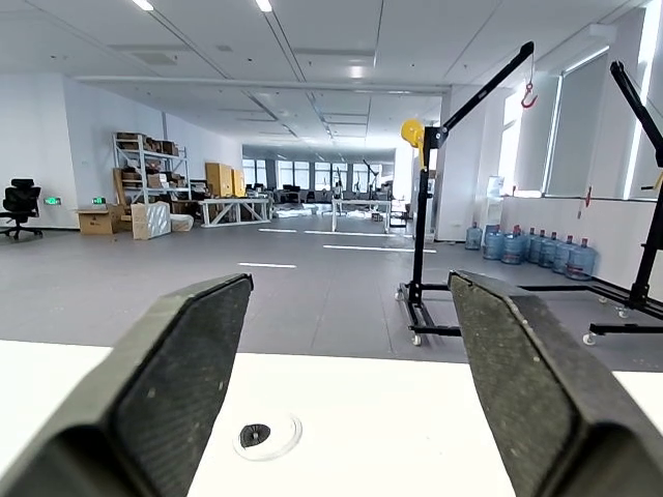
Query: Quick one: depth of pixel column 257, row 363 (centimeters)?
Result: 39.4
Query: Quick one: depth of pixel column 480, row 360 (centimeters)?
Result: 8.1
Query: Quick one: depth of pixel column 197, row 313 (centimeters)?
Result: 7.0
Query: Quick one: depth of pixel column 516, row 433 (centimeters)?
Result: 6.5
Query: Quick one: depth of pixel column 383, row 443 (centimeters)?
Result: 28.1
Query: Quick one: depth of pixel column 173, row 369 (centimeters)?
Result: 6.2
